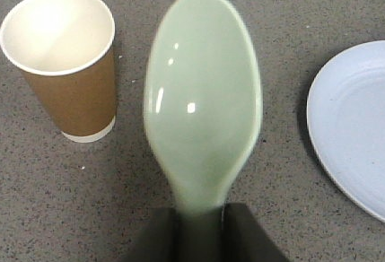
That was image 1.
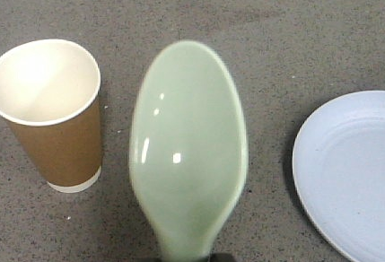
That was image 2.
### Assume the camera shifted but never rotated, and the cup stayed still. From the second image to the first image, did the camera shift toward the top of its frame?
no

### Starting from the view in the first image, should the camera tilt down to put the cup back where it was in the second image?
no

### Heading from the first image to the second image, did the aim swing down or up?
up

